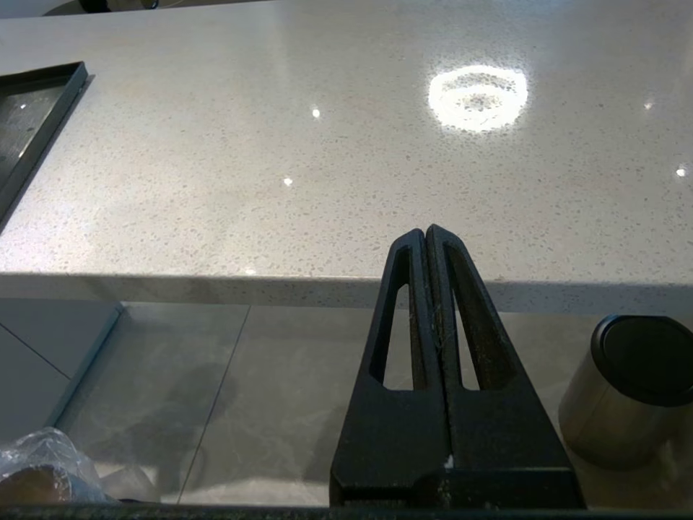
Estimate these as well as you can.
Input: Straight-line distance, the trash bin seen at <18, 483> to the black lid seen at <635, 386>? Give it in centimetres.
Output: 110.0
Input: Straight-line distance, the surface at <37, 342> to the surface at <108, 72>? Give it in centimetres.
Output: 73.5
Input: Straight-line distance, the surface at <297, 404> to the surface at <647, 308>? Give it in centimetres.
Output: 97.5
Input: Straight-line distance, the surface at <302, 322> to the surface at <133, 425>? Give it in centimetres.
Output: 48.9
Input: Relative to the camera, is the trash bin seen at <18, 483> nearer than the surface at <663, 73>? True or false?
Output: False
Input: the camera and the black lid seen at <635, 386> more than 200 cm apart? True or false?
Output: False
